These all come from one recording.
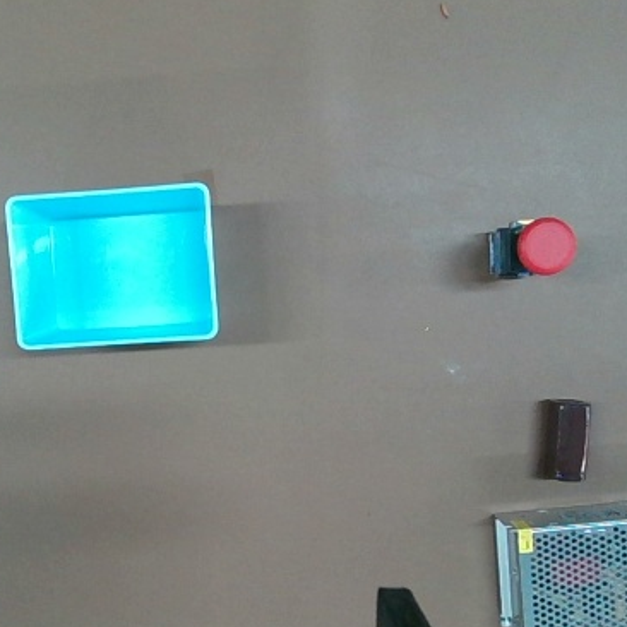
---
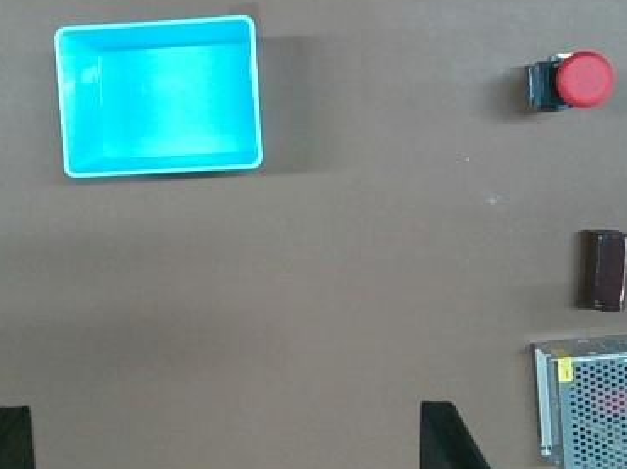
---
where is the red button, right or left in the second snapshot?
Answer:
Right
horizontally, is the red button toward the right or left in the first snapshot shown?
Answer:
Right
